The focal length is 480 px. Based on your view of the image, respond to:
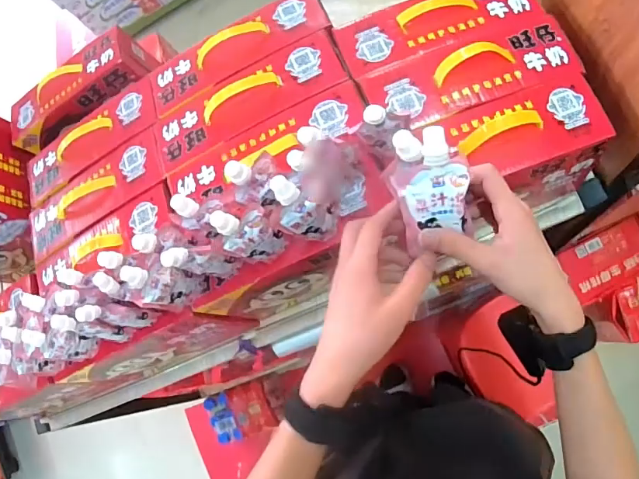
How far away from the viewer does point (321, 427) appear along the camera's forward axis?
0.367m

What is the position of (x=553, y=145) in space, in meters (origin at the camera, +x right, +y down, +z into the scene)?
(0.262, -0.113, 0.488)

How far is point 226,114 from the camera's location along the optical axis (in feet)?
1.986

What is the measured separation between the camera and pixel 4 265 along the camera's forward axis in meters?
0.861

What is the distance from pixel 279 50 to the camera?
604 millimetres

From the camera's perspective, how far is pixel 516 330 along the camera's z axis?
0.418 metres

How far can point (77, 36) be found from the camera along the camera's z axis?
2234 mm

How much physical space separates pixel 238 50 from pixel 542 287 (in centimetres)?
49.8

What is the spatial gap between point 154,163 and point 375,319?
16.30 inches

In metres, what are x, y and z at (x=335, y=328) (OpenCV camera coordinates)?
(0.013, 0.072, 0.379)

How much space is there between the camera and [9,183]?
735 millimetres

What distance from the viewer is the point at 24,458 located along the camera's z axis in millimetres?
3491

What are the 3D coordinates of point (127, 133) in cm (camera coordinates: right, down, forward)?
(-28.3, -16.0, 65.2)

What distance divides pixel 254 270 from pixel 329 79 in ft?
0.825

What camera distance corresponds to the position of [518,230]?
0.371 metres
